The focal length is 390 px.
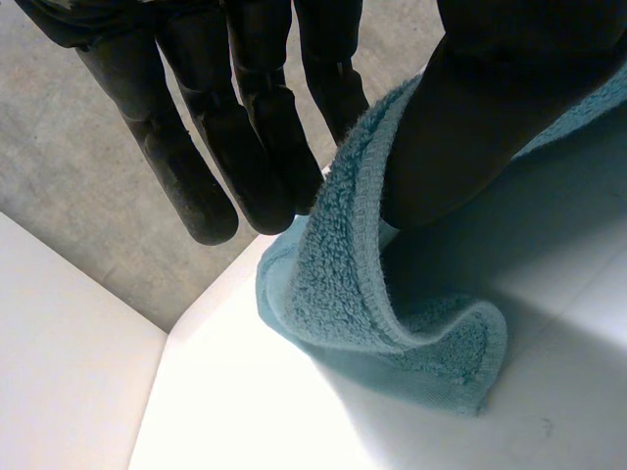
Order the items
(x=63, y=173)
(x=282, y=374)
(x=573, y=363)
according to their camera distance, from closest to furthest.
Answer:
1. (x=573, y=363)
2. (x=282, y=374)
3. (x=63, y=173)

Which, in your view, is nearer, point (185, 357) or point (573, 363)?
point (573, 363)

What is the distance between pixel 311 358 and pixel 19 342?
0.34 metres

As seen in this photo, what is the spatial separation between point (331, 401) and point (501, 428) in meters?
0.10

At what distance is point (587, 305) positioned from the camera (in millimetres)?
154

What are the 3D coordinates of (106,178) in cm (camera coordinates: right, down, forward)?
(-32.7, -9.4, 60.1)

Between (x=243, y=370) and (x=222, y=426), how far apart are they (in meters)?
0.05

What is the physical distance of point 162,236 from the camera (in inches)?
25.21

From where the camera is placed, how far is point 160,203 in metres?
0.63

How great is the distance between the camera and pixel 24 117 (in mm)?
558

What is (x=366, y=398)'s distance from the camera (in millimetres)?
207

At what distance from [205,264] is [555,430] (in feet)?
1.97

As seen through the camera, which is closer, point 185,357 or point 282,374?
point 282,374

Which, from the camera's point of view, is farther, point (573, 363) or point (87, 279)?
point (87, 279)

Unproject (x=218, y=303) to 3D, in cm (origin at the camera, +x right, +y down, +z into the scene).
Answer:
(-13.8, 9.4, 55.7)

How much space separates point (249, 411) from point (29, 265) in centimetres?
43.2

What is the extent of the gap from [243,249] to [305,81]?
11.83 inches

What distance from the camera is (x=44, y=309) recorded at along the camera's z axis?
0.48 meters

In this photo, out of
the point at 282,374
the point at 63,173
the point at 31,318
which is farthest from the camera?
the point at 63,173

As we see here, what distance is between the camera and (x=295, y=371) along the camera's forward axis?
0.28 meters

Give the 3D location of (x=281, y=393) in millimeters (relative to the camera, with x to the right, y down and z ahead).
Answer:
(-23, 109, 271)

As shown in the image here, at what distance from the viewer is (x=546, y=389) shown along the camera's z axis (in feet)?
0.47

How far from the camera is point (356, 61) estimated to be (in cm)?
64.2
